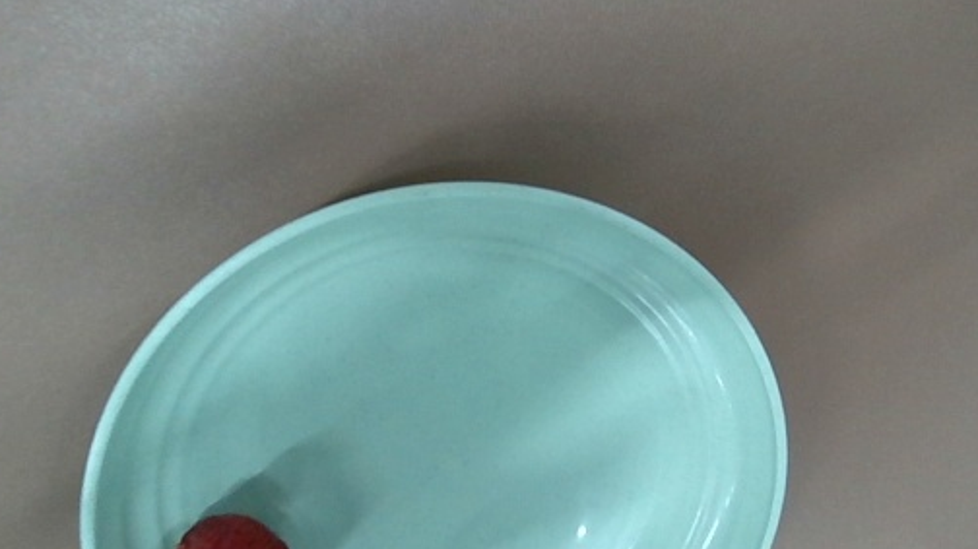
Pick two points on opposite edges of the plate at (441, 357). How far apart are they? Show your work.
True size ≈ 19.3 cm
Edges: (82, 487), (784, 487)
Size in the image = 784 - 82 = 702 px
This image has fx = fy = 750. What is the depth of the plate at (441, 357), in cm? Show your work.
Depth = focal length * true size / size in the image = 750 * 19.3 / 702 = 20.6 cm
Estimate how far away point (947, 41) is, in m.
0.217
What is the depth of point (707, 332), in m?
0.214
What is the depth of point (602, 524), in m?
0.246
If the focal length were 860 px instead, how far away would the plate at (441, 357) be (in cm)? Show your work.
Depth = focal length * true size / size in the image = 860 * 19.3 / 702 = 23.6 cm
